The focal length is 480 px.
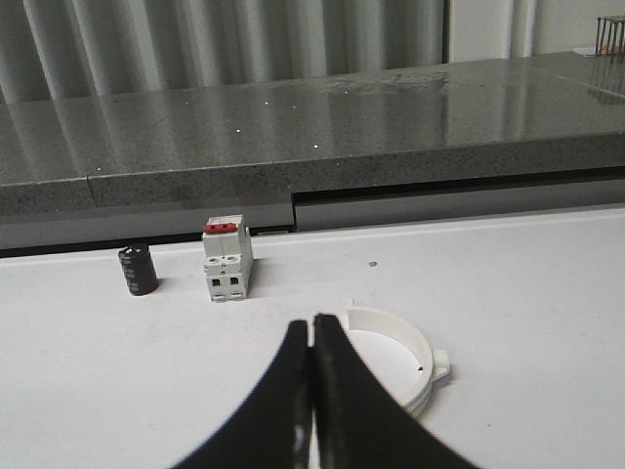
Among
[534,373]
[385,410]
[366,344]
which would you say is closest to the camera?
[385,410]

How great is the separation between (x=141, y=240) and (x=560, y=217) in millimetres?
508

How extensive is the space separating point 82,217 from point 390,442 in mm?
598

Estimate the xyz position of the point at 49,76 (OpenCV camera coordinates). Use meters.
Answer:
(-0.575, -0.324, 1.074)

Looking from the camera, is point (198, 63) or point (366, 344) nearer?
point (366, 344)

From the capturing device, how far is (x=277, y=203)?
0.587 meters

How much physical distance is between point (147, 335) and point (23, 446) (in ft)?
0.412

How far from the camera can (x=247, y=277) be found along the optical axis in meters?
0.491

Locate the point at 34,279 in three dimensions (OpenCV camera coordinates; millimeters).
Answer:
(-312, 65, 552)

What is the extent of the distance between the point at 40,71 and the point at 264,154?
804mm

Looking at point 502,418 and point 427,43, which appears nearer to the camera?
point 502,418

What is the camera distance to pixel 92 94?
1.119 meters

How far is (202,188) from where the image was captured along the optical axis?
56.3 cm

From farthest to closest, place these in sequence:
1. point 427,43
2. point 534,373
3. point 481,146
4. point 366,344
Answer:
point 427,43 → point 481,146 → point 366,344 → point 534,373

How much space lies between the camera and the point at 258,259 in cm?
54.6

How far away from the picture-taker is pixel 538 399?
0.333 m

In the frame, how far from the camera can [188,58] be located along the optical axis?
108.7 cm

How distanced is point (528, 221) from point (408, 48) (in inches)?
25.34

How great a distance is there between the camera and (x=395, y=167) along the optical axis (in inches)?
21.85

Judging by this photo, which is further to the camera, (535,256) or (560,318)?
(535,256)

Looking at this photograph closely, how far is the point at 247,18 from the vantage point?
1.032 m

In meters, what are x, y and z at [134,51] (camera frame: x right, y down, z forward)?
(-0.387, -0.379, 1.071)

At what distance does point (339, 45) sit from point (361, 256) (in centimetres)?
68.5
